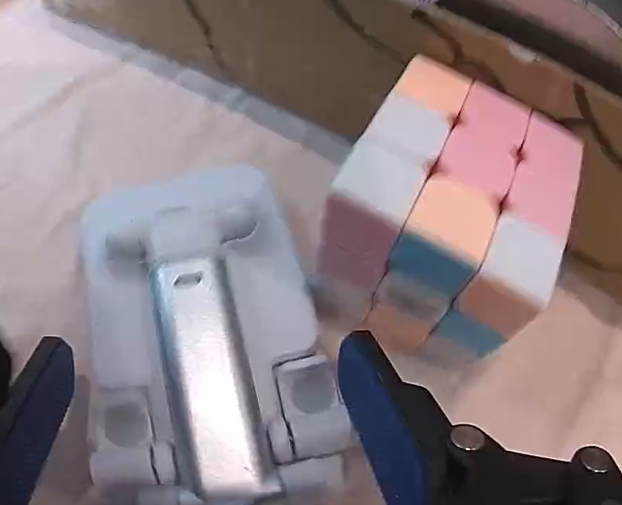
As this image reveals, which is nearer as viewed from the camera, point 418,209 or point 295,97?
point 418,209

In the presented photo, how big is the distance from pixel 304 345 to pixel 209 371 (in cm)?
2.7

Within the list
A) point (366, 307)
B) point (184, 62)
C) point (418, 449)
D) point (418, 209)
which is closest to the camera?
point (418, 449)

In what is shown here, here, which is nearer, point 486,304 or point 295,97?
point 486,304

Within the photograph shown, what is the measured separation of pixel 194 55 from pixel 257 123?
43 millimetres

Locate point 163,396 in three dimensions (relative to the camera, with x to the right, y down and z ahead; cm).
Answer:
(-3.8, 3.9, 12.1)

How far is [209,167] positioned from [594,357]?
0.17m

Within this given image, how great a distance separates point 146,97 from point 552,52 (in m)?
0.16

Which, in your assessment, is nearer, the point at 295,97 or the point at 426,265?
the point at 426,265

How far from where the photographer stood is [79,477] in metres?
0.12

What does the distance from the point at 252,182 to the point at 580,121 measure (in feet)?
0.35

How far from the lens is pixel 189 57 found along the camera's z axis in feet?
0.65

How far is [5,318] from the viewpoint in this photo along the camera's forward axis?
0.14m

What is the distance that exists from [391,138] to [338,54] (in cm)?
5.7

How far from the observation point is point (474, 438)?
8.1cm

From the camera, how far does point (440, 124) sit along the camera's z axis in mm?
121

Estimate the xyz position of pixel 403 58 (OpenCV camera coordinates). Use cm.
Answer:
(3.2, -6.0, 14.4)

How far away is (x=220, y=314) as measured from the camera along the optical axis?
0.422 ft

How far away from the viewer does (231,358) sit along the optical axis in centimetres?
12.4

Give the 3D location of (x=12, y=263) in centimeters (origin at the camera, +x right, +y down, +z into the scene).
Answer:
(-10.8, 0.6, 15.2)

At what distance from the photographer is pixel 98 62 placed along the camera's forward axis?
0.672ft

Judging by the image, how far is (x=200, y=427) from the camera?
0.373 feet

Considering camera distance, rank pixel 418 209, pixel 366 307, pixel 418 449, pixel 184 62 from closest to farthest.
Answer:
pixel 418 449 < pixel 418 209 < pixel 366 307 < pixel 184 62
